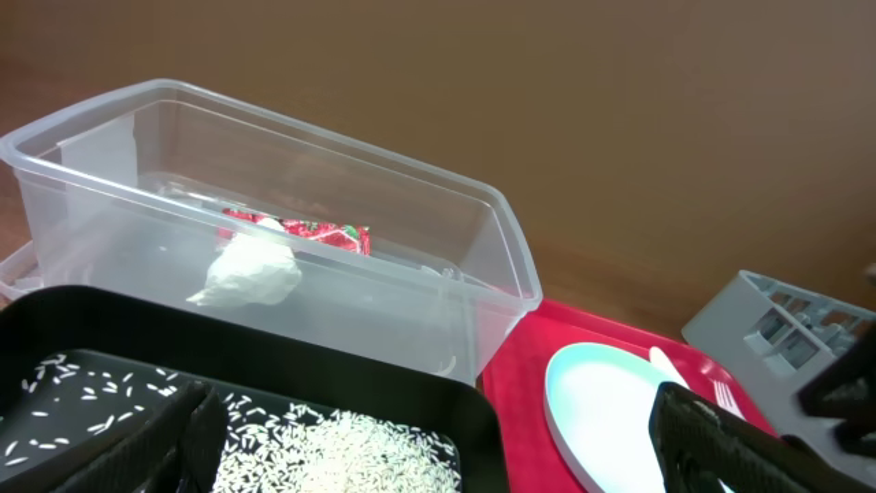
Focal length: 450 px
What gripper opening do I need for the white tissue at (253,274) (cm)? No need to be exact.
Close to 5 cm.
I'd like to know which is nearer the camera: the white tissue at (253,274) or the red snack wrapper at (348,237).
The white tissue, by the look of it.
